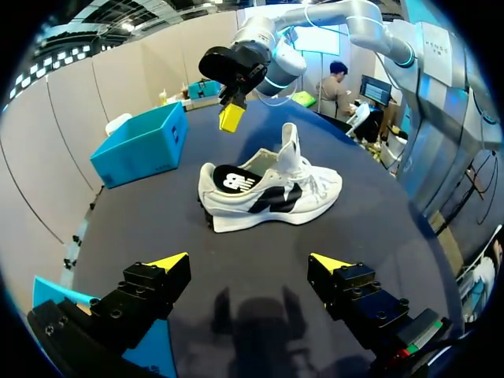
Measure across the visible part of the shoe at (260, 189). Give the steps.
True span ≈ 21.6 cm
Edges: (206, 217), (311, 165)
Span in pixels = √((311 - 206)² + (217 - 165)²) = 117 px
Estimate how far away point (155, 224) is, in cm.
32.8
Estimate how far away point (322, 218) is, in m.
0.312
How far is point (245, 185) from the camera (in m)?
0.285
